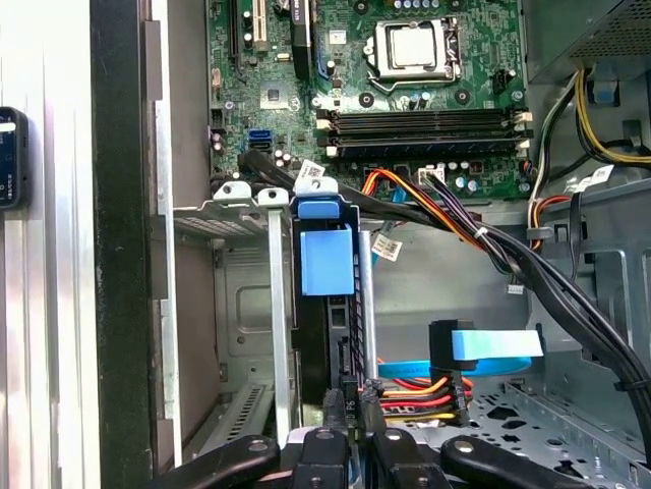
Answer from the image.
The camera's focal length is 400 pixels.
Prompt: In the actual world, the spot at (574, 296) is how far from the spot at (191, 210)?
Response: 20.4 cm

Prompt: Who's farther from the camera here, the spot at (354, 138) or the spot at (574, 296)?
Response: the spot at (354, 138)

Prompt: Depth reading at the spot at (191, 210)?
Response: 16.4 cm

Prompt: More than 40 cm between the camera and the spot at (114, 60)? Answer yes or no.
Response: no

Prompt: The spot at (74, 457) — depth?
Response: 30.7 cm

